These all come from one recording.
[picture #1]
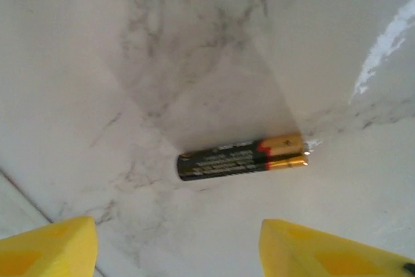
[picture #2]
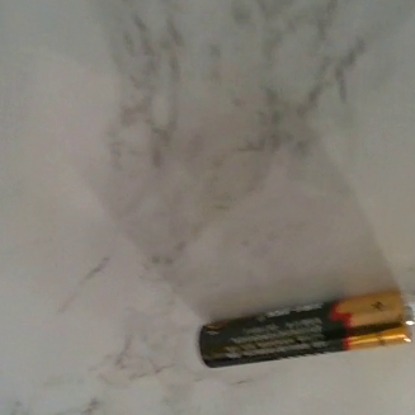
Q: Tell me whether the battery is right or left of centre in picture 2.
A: right
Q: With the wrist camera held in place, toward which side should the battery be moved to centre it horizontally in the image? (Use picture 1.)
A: left
